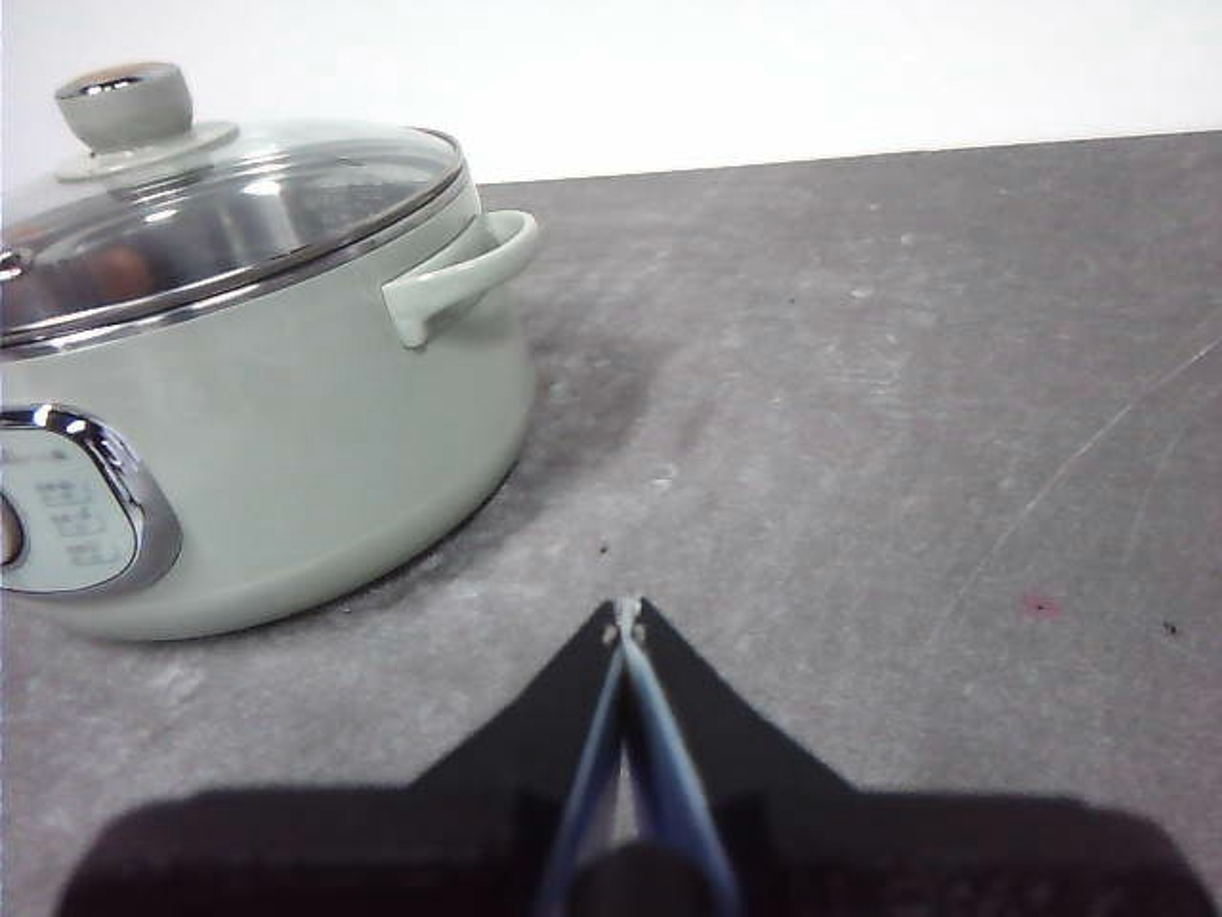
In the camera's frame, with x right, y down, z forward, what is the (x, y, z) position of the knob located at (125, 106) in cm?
(-18.2, -12.7, 31.3)
